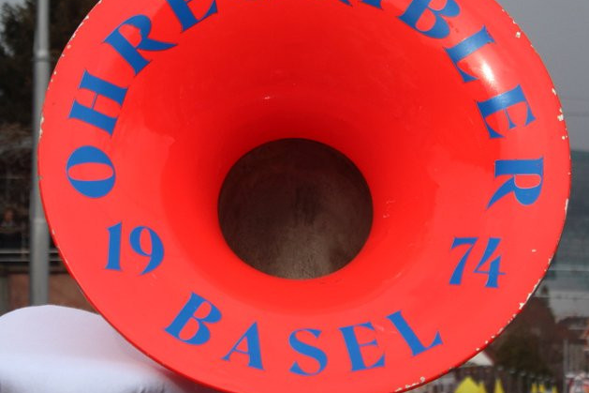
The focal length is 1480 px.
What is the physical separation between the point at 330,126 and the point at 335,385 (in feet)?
3.10

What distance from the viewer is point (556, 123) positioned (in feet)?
11.1

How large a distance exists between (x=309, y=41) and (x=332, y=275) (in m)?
0.58

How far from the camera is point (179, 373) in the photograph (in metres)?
3.06

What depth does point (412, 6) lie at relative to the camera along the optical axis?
3.53m

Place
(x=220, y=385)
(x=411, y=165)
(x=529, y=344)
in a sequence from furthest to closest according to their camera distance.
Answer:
1. (x=529, y=344)
2. (x=411, y=165)
3. (x=220, y=385)

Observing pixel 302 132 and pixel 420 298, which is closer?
pixel 420 298

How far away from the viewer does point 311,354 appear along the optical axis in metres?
3.15

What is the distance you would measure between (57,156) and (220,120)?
558 mm

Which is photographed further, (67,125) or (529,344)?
(529,344)

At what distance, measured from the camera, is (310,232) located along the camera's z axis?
3.88 metres

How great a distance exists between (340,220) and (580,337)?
37.7 m

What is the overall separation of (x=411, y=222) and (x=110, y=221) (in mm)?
738

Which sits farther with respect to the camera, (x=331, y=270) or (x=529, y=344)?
(x=529, y=344)

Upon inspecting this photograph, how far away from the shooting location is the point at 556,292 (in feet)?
240

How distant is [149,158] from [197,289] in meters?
0.40

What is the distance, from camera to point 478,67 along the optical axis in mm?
3499

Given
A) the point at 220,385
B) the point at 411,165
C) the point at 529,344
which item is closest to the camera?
the point at 220,385

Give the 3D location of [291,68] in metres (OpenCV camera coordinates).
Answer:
(-0.01, -0.32, 3.73)

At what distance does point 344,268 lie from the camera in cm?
363

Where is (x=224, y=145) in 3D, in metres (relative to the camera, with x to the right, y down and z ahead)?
(-0.18, -0.13, 3.76)

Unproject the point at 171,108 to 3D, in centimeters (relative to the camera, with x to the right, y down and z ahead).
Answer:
(-29, -21, 354)

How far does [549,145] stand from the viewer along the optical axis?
3.35 meters
